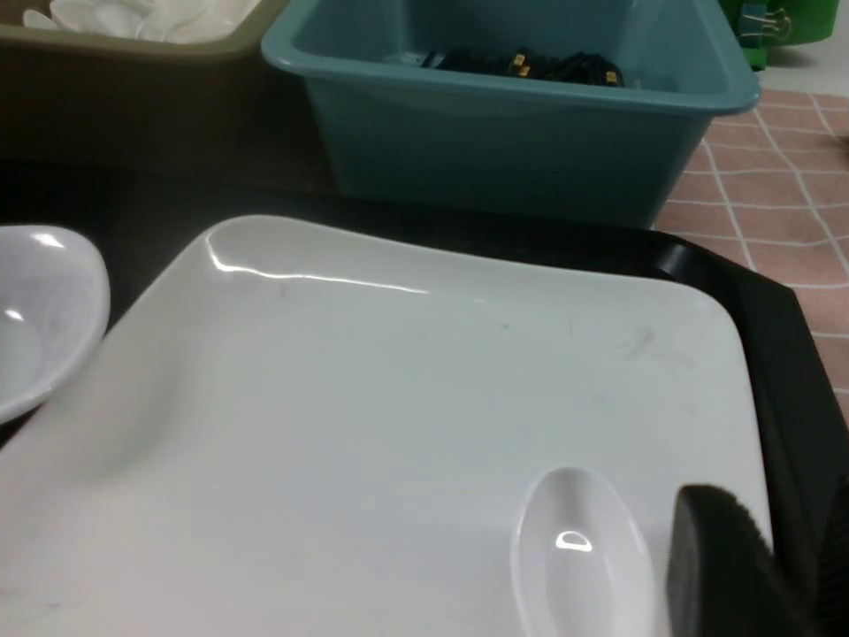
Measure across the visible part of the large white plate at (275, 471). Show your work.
Physical size ~ 25.3 cm
Edge pixels: (26, 427), (755, 427)
Apparent size = 755 - 26 = 729 px
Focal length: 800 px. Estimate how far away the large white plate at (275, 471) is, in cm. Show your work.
Depth = focal length * physical size / apparent size = 800 * 25.3 / 729 = 27.8 cm
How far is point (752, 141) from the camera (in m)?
0.519
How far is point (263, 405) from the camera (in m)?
0.302
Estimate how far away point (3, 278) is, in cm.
33.3
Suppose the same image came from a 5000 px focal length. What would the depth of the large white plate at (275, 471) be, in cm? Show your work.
Depth = focal length * physical size / apparent size = 5000 * 25.3 / 729 = 173.5 cm
